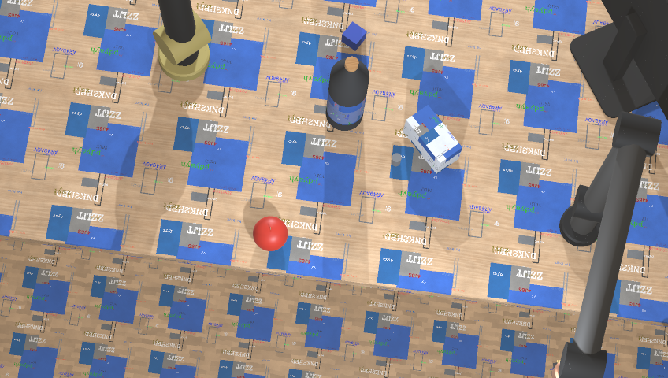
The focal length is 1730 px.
<question>Is the distance from the camera to point (624, 238) greater than the distance to the cube at (354, 36)?</question>
<answer>No.</answer>
<question>Is the distance from the camera to the monitor at (627, 57) greater than the distance to point (84, 282)?</question>
<answer>No.</answer>
<question>From this vantage point, how far off is the bottle at (346, 94)?</question>
<answer>Roughly 3.83 m.</answer>
<question>Please report the distance between the lens and point (651, 98).</question>
<answer>4.10 m.</answer>
<question>Please report the distance between the lens and the box at (432, 138).</question>
<answer>Looks like 3.97 m.</answer>
